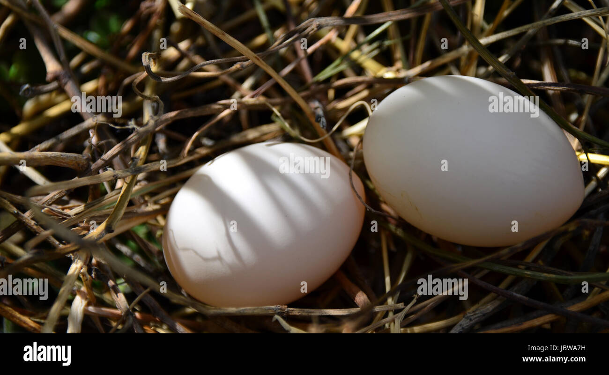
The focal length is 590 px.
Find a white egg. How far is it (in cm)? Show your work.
Location: (471, 161)
Edges: (367, 127), (582, 200)
Size in the image = √((582 - 367)² + (200 - 127)²) = 227 px
Real size ≈ 4.2 cm
Depth = focal length · real size / size in the image = 590 · 4.2 / 227 = 10.9 cm
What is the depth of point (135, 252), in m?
0.130
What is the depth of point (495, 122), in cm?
10.8
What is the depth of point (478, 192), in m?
0.107
